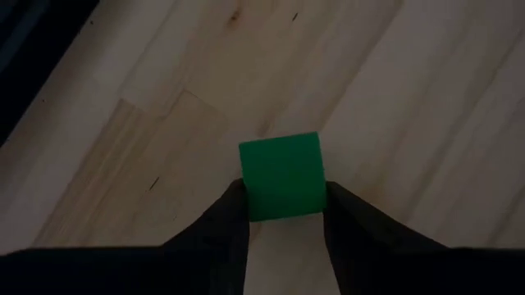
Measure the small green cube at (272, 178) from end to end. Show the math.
Actual size ≈ 2.9 cm
Opposite edges: (244, 182), (323, 171)
Size in pixels = sqrt((323 - 244)^2 + (182 - 171)^2) = 80 px
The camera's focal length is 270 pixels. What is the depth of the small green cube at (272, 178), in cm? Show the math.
Depth = focal length * actual size / size in pixels = 270 * 2.9 / 80 = 9.8 cm
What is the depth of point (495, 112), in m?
0.12
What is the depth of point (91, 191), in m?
0.13
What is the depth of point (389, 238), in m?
0.06
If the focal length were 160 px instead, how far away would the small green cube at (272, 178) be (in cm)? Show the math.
Depth = focal length * actual size / size in pixels = 160 * 2.9 / 80 = 5.8 cm
